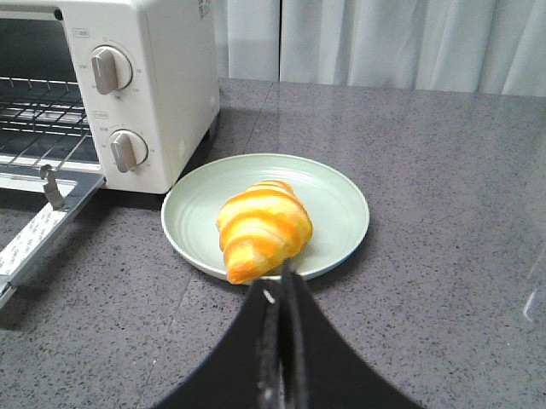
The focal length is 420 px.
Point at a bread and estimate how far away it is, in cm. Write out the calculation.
Pixel: (264, 226)
Edge pixels: (222, 250), (302, 204)
Span in the image = √((302 - 222)² + (250 - 204)²) = 92 px
Physical span ≈ 7.7 cm
Depth = focal length × physical span / span in the image = 420 × 7.7 / 92 = 35.2 cm
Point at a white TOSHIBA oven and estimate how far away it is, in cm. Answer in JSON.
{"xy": [108, 81], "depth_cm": 33.9}
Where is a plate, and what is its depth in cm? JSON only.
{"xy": [336, 206], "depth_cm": 43.1}
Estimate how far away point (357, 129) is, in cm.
59.7
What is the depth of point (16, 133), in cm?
51.9
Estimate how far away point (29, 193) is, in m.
0.46
